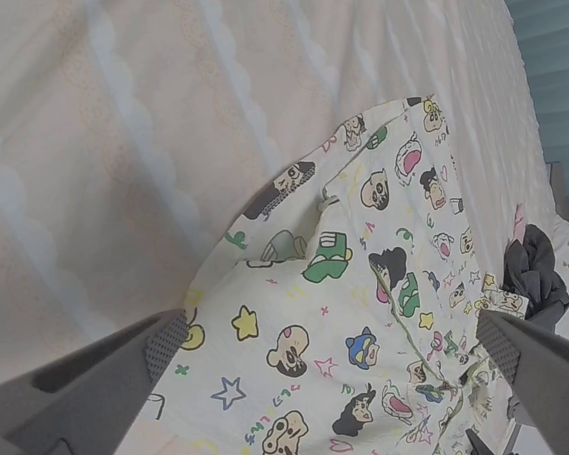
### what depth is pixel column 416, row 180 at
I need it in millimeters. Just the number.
329

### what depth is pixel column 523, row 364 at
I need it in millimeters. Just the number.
66

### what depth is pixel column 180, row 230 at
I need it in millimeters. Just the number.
181

